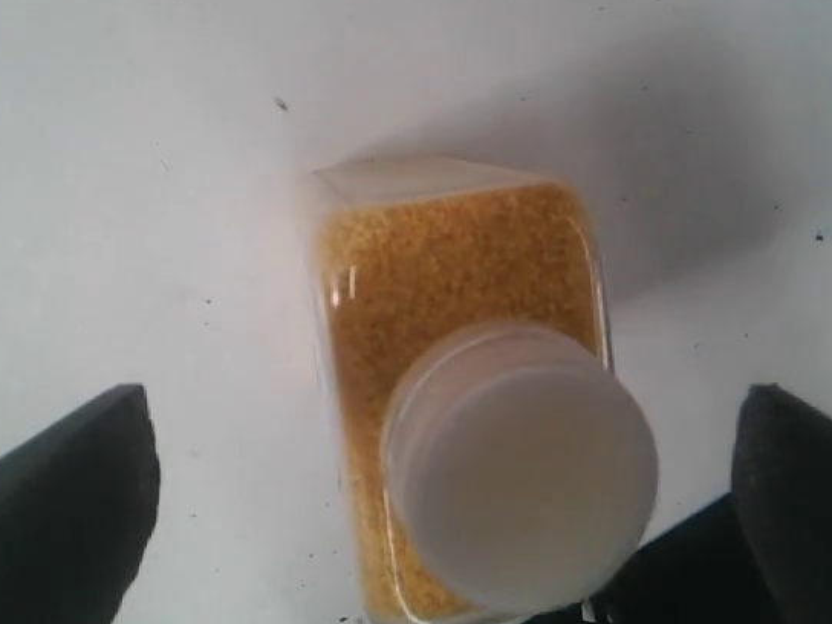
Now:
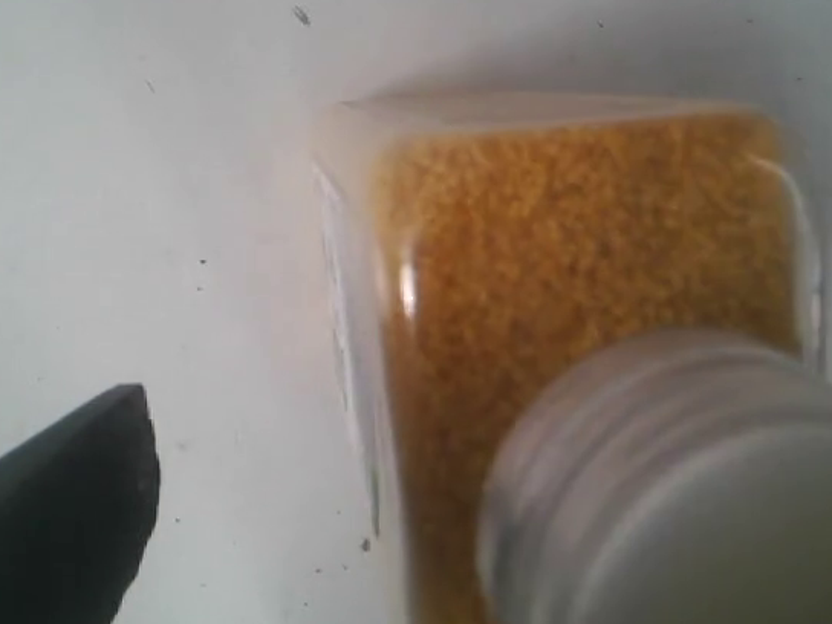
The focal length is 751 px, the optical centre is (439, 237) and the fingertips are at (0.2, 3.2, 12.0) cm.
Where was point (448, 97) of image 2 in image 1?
[384, 169]
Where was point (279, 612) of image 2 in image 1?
[279, 592]
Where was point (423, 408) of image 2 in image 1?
[354, 382]
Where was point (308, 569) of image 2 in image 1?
[302, 555]
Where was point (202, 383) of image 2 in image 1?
[206, 401]
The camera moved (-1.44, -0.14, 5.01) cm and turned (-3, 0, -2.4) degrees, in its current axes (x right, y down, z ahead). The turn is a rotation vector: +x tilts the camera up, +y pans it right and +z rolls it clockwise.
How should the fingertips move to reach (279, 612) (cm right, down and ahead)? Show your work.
Same point in image 1: (279, 592)
Lens distortion: small
Without the rotation = (279, 592) rotated by (3, 0, 2.4) degrees = (269, 538)
Parallax in y = 538 − 612 = -74 px
Pixels from centre = 538 − 237 = 301 px
Depth = (focal length × move down − pixels from centre × move ahead) ÷ parallax = (751 × (-0.14) − 301 × 5.01) ÷ (-74) = (-105.14 − 1508.01) ÷ (-74) = -1613.15 ÷ (-74) = 21.8 cm
Right of the camera = (x − centre x) × depth ÷ focal length = (279 − 439) × 21.8 ÷ 751 = -4.6 cm
Down from the camera = (y − centre y) × depth ÷ focal length = (612 − 237) × 21.8 ÷ 751 = 10.9 cm
From the fingertips = (right, down, depth) − fingertips = (-4.6, 10.9, 21.8) − (0.2, 3.2, 12.0) = (-4.8, 7.7, 9.8) cm
Between the fingers? no
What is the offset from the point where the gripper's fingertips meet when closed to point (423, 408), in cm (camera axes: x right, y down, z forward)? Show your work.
Same point in image 1: (354, 382)
Lens distortion: small
Without the rotation = (354, 382) rotated by (3, 0, 2.4) degrees = (350, 338)
Parallax in x = 350 − 423 = -73 px
Pixels from centre = 350 − 439 = -89 px
Depth = (focal length × move right − pixels from centre × move ahead) ÷ parallax = (751 × (-1.44) − (-89) × 5.01) ÷ (-73) = (-1081.44 − (-445.89)) ÷ (-73) = -635.55 ÷ (-73) = 8.7 cm
Right of the camera = (x − centre x) × depth ÷ focal length = (423 − 439) × 8.7 ÷ 751 = -0.2 cm
Down from the camera = (y − centre y) × depth ÷ focal length = (408 − 237) × 8.7 ÷ 751 = 2.0 cm
From the fingertips = (right, down, depth) − fingertips = (-0.2, 2.0, 8.7) − (0.2, 3.2, 12.0) = (-0.4, -1.2, -3.3) cm
Between the fingers? no
